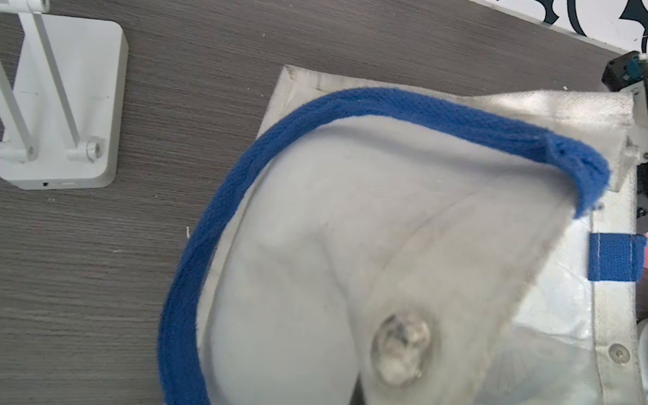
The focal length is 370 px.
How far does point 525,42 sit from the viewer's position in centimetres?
50.9

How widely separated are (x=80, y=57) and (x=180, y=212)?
0.493ft

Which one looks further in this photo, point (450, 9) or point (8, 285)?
point (450, 9)

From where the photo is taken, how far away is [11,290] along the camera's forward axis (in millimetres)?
311

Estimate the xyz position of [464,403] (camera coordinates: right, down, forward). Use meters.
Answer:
(0.030, 0.039, 0.076)

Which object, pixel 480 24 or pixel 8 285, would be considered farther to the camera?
pixel 480 24

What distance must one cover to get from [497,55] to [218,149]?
0.404 m

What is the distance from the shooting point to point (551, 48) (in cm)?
52.0

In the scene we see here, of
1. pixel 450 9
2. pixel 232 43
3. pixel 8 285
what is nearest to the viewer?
pixel 8 285

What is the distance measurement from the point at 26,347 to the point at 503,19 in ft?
2.091

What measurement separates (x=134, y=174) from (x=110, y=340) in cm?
12.4

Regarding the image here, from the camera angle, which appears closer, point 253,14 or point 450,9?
point 253,14

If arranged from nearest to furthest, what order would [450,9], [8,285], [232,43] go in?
[8,285] < [232,43] < [450,9]

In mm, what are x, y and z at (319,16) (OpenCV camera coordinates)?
(-3, -217, 440)

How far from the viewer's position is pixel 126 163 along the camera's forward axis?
34.9cm

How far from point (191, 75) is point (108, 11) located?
0.318ft

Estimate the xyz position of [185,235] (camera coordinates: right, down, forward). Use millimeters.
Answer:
(-113, 24, 340)

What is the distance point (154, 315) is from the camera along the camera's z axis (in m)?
0.321

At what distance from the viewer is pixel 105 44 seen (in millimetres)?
351

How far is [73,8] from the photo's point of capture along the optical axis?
0.378 metres

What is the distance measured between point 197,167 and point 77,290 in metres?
0.122

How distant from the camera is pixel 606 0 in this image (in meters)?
0.507

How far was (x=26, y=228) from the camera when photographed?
32.3cm
